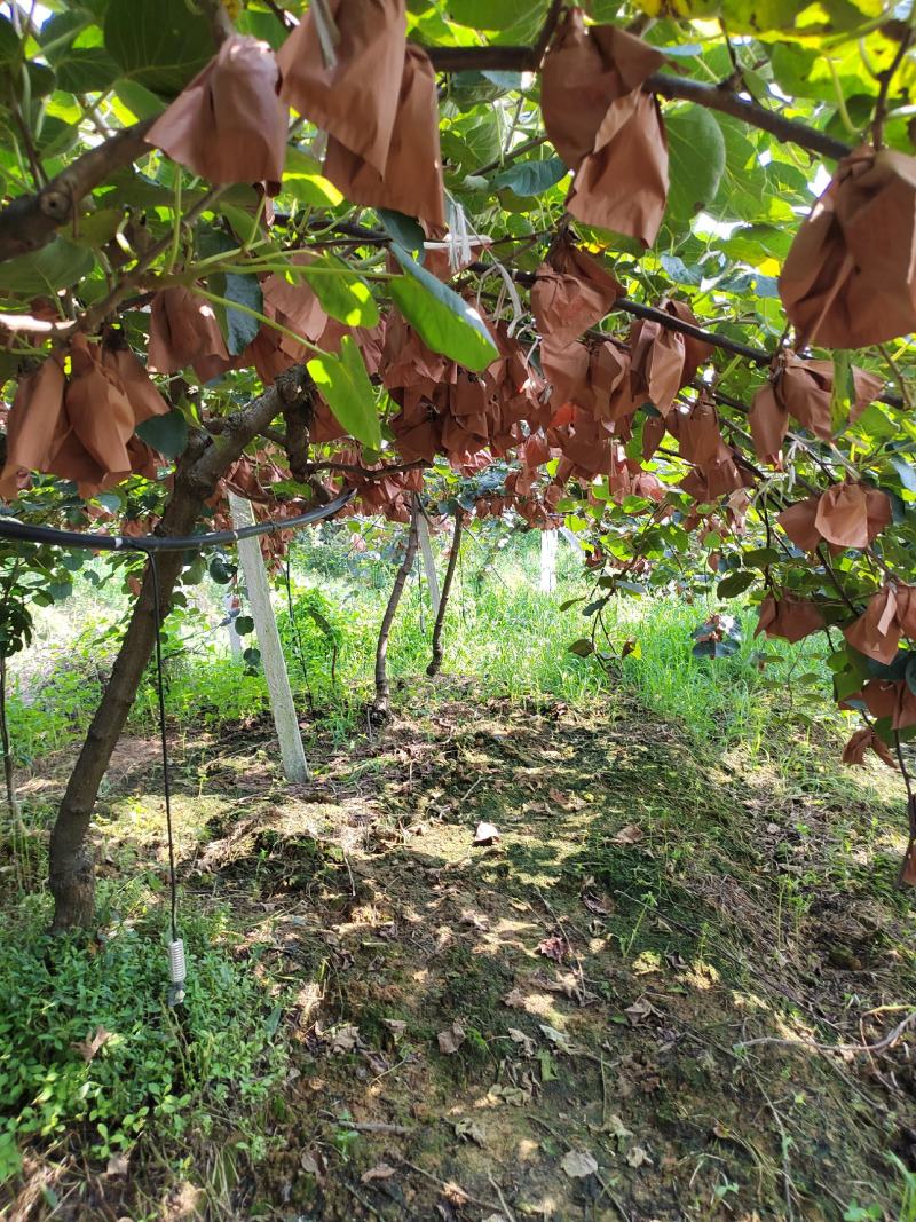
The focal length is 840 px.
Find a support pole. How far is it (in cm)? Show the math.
Position in the image: (270, 646)
Opposite edges: (234, 493), (299, 783)
Span in the image = √((299 - 234)² + (783 - 493)²) = 297 px
Real span ≈ 126.7 cm
Depth = focal length · real span / span in the image = 840 · 126.7 / 297 = 358.3 cm
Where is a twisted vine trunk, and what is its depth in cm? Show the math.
Position in the image: (137, 654)
Opposite edges: (54, 928), (298, 365)
Span in the image = √((298 - 54)² + (928 - 365)²) = 614 px
Real span ≈ 150.8 cm
Depth = focal length · real span / span in the image = 840 · 150.8 / 614 = 206.3 cm
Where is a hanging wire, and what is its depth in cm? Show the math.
Position in the image: (167, 794)
Opposite edges: (152, 554), (179, 1002)
Span in the image = √((179 - 152)² + (1002 - 554)²) = 449 px
Real span ≈ 99.1 cm
Depth = focal length · real span / span in the image = 840 · 99.1 / 449 = 185.4 cm
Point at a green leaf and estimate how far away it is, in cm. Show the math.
Position in the image: (441, 315)
Opposite edges: (391, 247), (488, 364)
Span in the image = √((488 - 391)² + (364 - 247)²) = 152 px
Real span ≈ 16.4 cm
Depth = focal length · real span / span in the image = 840 · 16.4 / 152 = 90.6 cm
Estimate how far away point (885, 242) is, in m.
0.683
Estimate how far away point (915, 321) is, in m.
0.688
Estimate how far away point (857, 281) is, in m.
0.701
